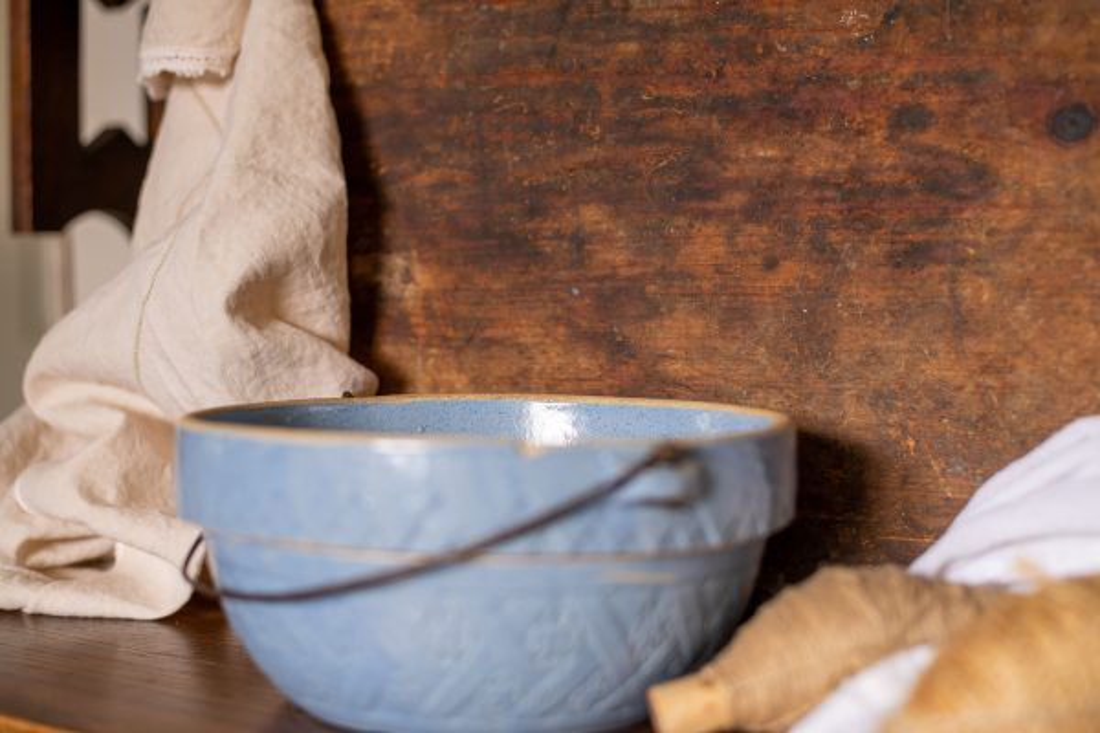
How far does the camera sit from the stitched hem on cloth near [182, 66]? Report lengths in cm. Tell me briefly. In this image, the depth of the stitched hem on cloth near [182, 66] is roughly 102.4cm.
